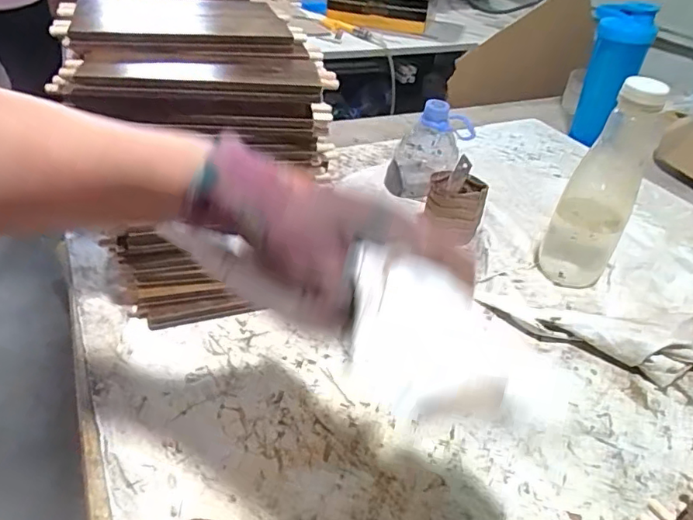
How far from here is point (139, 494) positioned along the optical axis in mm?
385

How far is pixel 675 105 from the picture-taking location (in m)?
1.102

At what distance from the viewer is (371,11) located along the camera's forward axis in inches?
64.21

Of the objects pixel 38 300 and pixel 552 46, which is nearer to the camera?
pixel 552 46

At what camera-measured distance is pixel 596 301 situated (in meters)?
0.594

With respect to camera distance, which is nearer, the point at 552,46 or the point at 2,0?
the point at 552,46

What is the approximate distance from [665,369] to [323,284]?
40.9 cm

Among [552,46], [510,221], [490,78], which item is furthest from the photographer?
[490,78]

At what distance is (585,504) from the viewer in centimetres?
40.7

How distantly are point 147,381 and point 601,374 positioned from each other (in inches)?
16.25

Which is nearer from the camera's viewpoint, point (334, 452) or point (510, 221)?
point (334, 452)

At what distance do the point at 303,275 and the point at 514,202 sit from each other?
577 mm

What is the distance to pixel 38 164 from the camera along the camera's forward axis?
294 mm

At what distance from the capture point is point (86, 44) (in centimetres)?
45.7

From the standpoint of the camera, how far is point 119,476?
1.291 ft

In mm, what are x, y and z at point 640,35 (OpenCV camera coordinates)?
(443, -338, 823)

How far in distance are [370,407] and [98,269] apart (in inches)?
13.10

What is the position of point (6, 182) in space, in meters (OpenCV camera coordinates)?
(-0.185, -0.042, 0.297)

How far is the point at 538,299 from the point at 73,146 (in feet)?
1.599

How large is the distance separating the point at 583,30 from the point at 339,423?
3.374 feet

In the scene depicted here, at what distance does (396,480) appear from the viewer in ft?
1.343

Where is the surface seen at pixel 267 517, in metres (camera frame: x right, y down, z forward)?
(-0.055, 0.178, 0.379)

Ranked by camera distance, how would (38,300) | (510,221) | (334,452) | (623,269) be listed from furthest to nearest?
1. (38,300)
2. (510,221)
3. (623,269)
4. (334,452)
